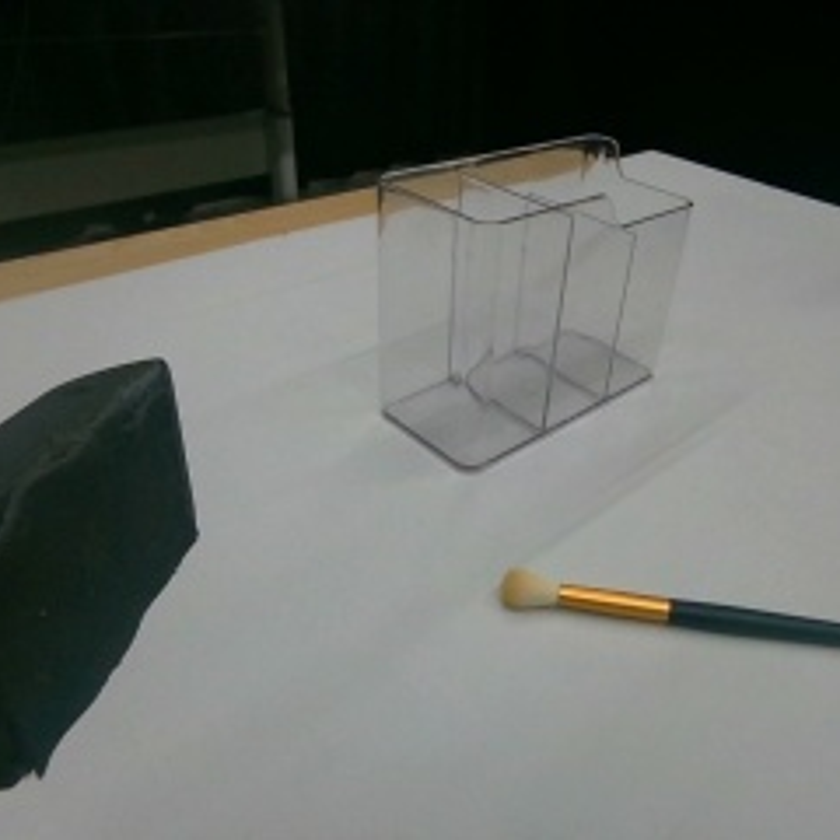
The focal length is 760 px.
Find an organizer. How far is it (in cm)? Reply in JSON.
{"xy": [533, 243], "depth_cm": 25.9}
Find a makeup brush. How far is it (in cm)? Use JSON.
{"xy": [530, 593], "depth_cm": 24.1}
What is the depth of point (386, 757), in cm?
19.6
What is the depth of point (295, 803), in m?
0.183
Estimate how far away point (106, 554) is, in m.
0.069
